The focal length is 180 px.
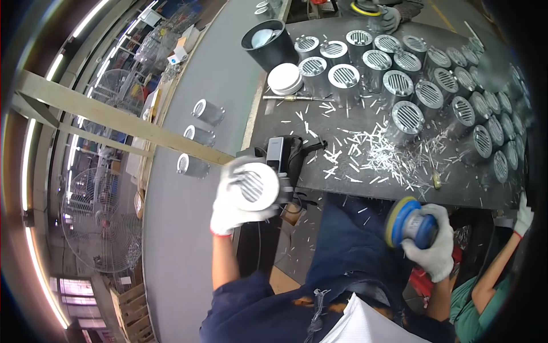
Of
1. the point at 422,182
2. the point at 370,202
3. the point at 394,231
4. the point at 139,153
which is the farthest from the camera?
the point at 139,153

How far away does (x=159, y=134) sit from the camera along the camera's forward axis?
0.335m

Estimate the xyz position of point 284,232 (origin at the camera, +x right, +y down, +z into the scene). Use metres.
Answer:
(0.104, 0.497, 1.282)

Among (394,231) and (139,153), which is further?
(139,153)

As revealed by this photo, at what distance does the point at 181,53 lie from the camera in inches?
47.41

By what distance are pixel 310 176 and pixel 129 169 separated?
1.621 m

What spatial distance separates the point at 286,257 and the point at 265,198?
3.810ft

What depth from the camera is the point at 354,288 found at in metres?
0.279

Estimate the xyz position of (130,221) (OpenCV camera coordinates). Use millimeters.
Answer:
(-1796, 692, 1625)

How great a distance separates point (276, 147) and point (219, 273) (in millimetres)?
382

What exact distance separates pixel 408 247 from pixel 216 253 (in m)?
0.407

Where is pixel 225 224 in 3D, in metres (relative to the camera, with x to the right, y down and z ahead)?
(-0.095, 0.118, 0.346)

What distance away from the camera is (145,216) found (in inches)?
39.02

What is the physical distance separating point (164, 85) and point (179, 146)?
1243 mm

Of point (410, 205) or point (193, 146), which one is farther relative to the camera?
point (193, 146)

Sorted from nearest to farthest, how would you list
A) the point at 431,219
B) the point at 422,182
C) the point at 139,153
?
1. the point at 431,219
2. the point at 422,182
3. the point at 139,153

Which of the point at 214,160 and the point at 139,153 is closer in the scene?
the point at 214,160

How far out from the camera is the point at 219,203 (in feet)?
1.137

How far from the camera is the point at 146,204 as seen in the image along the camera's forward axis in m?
1.014

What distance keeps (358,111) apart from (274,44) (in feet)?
1.283

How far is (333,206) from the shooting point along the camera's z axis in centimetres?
60.3

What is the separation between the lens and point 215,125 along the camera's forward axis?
0.763 metres

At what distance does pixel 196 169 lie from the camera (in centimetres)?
67.6
